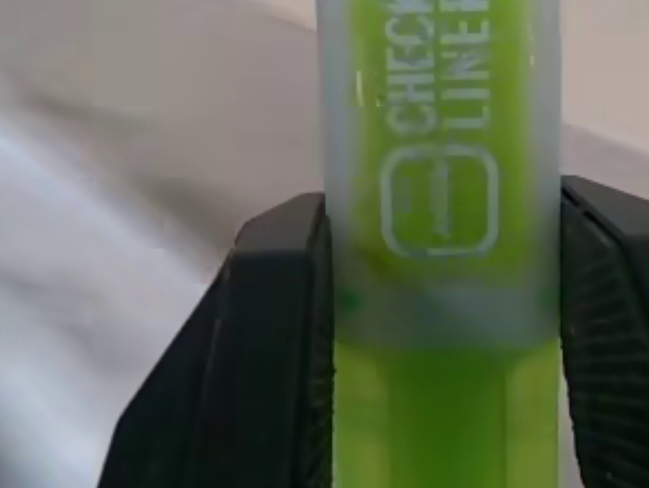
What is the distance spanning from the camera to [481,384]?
0.090 m

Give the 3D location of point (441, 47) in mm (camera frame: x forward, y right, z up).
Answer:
(80, 11, 18)

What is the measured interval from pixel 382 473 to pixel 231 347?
3.4 centimetres

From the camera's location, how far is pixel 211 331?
0.233 feet

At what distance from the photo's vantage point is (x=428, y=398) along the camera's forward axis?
91 millimetres

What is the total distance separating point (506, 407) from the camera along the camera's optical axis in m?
0.092

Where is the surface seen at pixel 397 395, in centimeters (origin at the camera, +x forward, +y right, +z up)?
(9.2, 0.8, -1.5)

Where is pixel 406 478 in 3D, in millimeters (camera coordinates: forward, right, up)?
(96, 9, -25)

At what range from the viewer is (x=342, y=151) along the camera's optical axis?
0.281ft

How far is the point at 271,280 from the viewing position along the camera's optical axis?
0.240 ft

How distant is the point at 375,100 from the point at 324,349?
24mm

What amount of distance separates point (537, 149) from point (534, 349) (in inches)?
0.82

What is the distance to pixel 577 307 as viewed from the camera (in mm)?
84

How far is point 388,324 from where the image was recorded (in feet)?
0.291

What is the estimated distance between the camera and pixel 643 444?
0.068 meters

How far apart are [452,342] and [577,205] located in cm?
1.8

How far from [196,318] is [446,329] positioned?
0.027m
